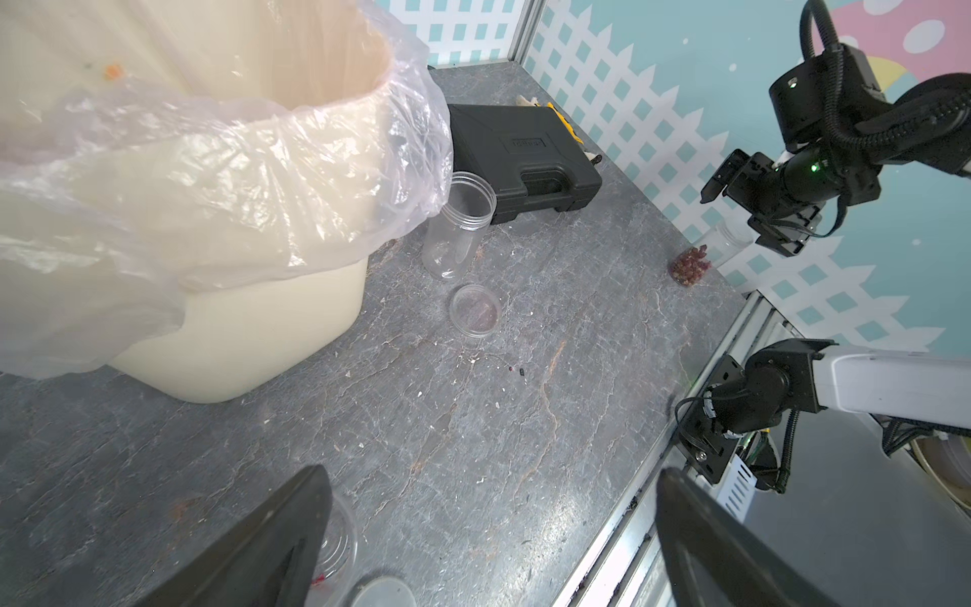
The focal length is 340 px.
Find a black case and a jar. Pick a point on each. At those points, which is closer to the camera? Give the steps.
Black case: at (517, 146), depth ≈ 52.7 cm
Jar: at (456, 228), depth ≈ 36.2 cm
Depths: 36.2 < 52.7
Closer: jar
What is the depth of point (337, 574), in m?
0.276
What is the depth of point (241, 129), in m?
0.127
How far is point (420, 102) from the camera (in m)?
0.185
